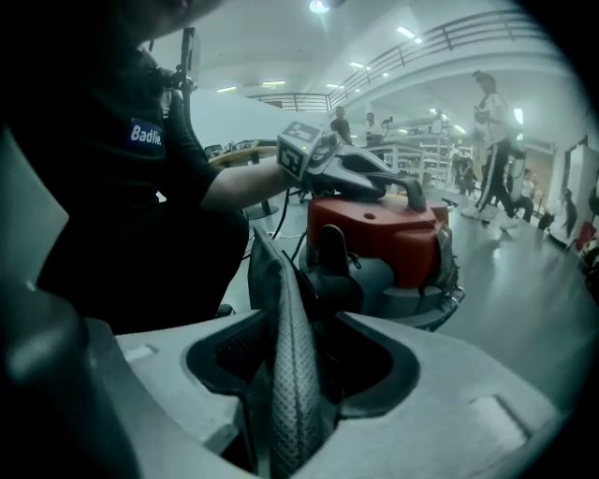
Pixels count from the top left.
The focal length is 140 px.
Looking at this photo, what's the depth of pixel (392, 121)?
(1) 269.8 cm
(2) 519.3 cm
(1) 269.8 cm
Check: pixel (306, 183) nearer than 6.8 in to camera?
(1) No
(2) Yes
(1) No
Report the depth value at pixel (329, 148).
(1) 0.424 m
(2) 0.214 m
(2) 0.214 m
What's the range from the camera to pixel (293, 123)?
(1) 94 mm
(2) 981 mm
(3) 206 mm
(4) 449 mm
(3) 206 mm
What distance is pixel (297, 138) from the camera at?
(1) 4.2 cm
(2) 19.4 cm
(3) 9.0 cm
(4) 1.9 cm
(2) 19.4 cm
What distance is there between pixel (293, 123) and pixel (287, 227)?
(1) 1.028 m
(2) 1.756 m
(1) 1.028 m
